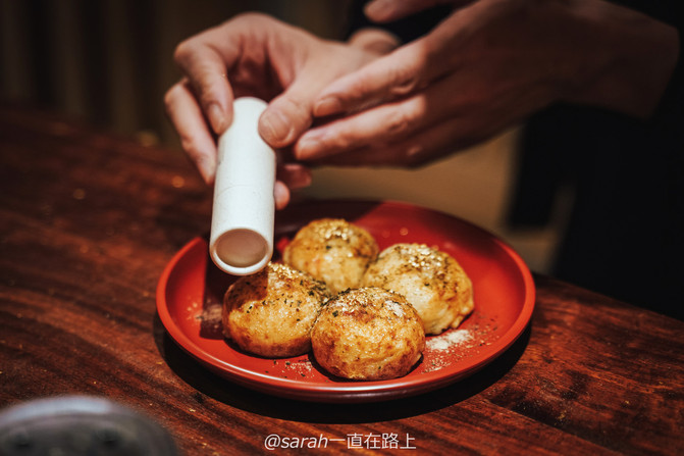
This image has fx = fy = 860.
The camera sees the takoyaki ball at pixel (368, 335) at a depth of 13.8 inches.
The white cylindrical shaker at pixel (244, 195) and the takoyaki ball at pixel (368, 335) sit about 3.1 inches from each other.
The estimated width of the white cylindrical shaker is 1.0 inches.
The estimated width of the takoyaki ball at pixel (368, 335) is 1.8 inches.
